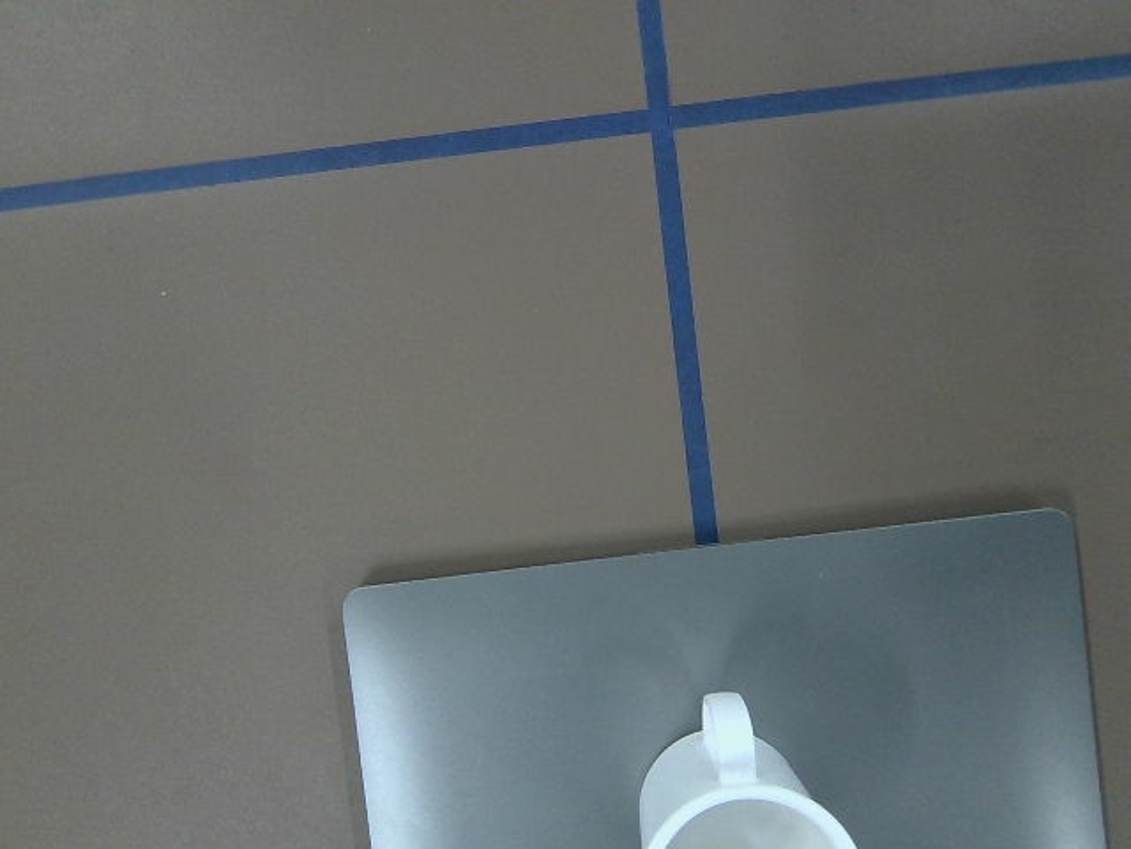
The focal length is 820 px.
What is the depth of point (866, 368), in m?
0.343
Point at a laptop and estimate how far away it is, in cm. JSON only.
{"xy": [585, 688], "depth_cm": 33.9}
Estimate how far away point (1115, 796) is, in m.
0.343
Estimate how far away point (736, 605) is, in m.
0.337
